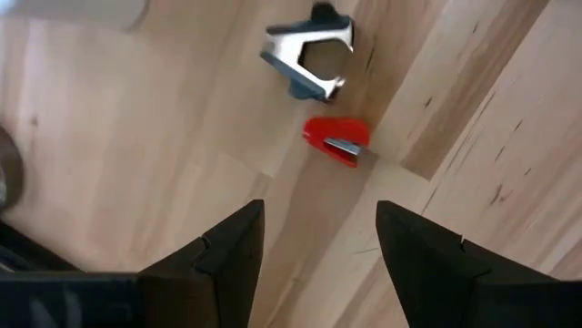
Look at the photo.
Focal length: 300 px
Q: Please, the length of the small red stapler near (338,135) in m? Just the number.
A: 0.035
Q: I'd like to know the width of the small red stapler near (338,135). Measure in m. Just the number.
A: 0.023
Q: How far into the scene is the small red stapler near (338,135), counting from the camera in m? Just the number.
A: 0.172
